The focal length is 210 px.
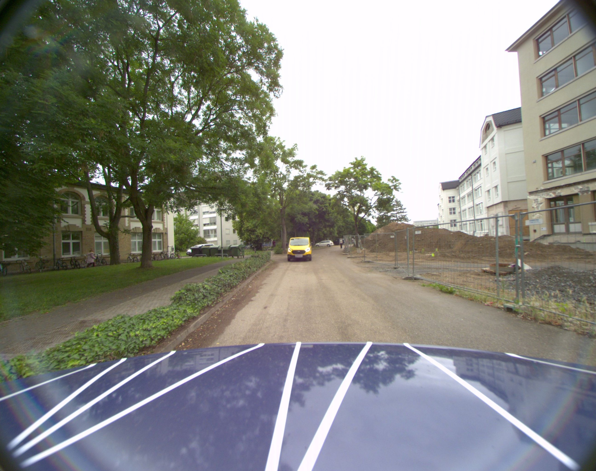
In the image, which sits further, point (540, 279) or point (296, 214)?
point (296, 214)

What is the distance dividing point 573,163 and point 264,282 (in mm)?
33583

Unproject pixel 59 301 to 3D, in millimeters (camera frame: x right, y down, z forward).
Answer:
(-6737, 1774, 5877)

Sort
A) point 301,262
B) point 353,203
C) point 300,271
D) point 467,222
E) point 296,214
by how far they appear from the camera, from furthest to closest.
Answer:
1. point 467,222
2. point 296,214
3. point 353,203
4. point 301,262
5. point 300,271

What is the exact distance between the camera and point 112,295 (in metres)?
6.93

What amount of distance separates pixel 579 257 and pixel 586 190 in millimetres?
9778

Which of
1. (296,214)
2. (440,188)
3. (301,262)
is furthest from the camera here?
(440,188)

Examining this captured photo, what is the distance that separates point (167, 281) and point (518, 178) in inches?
1732

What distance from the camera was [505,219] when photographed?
31.0 m

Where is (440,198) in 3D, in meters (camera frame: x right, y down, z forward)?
(52.89, -14.51, 78.21)

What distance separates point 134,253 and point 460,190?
3250 inches

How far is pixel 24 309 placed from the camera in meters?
5.34

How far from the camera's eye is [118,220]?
16.4m

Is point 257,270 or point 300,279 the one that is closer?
point 300,279

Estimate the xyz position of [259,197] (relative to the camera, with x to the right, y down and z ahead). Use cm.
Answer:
(-205, -206, 1076)

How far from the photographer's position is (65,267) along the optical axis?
54.3ft

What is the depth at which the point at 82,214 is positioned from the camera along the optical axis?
1889 centimetres

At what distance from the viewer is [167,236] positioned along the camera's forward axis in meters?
25.6

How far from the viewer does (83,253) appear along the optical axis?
1879cm

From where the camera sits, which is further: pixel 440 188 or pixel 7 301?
pixel 440 188

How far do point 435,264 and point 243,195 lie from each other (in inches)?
488

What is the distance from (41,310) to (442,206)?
91.5 metres

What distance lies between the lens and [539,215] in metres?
20.7
